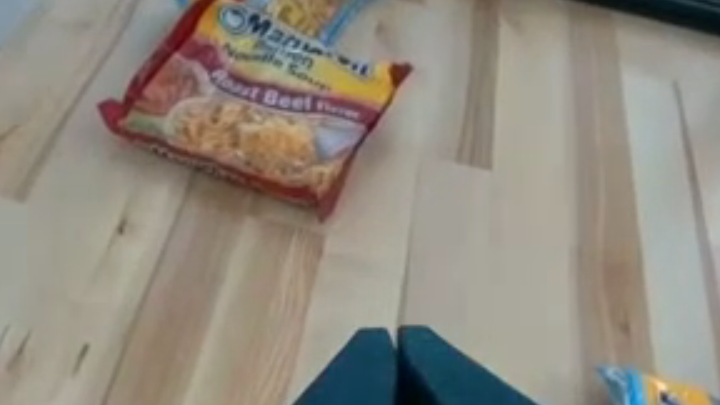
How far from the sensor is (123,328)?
1.216 feet

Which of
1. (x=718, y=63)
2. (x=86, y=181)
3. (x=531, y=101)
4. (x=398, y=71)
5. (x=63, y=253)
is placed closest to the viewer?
(x=63, y=253)

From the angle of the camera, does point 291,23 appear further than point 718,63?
No

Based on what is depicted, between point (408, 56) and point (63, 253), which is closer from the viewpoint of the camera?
point (63, 253)

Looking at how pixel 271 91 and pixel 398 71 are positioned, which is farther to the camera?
pixel 398 71

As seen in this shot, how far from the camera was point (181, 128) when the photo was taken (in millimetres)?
431

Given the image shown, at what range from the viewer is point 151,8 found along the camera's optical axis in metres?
0.540

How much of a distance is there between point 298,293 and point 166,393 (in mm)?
85

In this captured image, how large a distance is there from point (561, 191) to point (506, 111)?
72 mm

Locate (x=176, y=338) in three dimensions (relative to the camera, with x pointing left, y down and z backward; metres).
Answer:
(0.086, 0.064, -0.372)

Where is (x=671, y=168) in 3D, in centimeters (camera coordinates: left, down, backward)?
(-20.0, -2.2, -53.4)

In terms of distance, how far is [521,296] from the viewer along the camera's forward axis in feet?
1.423

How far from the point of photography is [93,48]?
500mm

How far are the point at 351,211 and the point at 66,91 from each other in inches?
7.21

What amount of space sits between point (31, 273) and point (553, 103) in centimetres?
35.2

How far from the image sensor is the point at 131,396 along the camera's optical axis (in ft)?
1.141

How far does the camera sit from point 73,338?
36.1cm

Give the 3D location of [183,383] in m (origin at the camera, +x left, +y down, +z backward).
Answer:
(0.079, 0.081, -0.358)

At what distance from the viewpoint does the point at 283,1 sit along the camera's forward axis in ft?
1.679

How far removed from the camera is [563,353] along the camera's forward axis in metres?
0.413

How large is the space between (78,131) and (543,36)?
345 millimetres

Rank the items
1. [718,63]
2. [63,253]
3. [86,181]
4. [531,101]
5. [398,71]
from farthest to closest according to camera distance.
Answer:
[718,63], [531,101], [398,71], [86,181], [63,253]

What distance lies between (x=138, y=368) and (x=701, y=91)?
1.486 feet
